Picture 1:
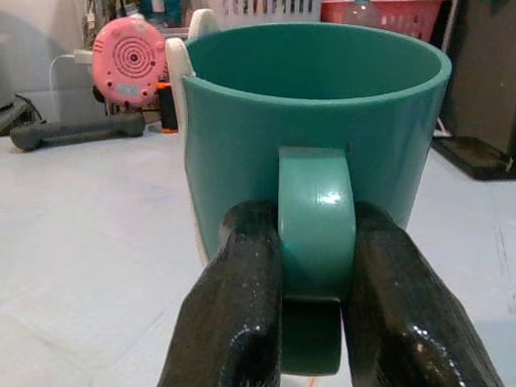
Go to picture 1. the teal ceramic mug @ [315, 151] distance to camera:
8.8 centimetres
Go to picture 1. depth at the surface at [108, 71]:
70.9 centimetres
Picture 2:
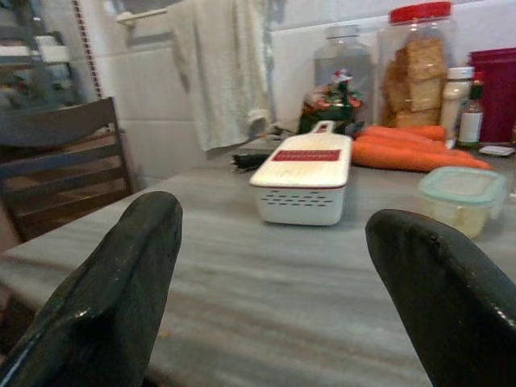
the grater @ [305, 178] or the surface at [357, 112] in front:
The grater @ [305, 178]
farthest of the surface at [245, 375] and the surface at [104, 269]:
The surface at [245, 375]
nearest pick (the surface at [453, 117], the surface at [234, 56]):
The surface at [453, 117]
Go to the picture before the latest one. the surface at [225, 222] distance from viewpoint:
8.5 centimetres
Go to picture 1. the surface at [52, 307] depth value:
29.4 centimetres
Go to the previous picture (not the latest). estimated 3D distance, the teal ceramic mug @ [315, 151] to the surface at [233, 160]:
2.1 centimetres
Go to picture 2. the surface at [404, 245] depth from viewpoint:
8.3 centimetres
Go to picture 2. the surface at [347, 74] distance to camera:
62.0 centimetres
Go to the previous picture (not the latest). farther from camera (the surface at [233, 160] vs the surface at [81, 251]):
The surface at [81, 251]
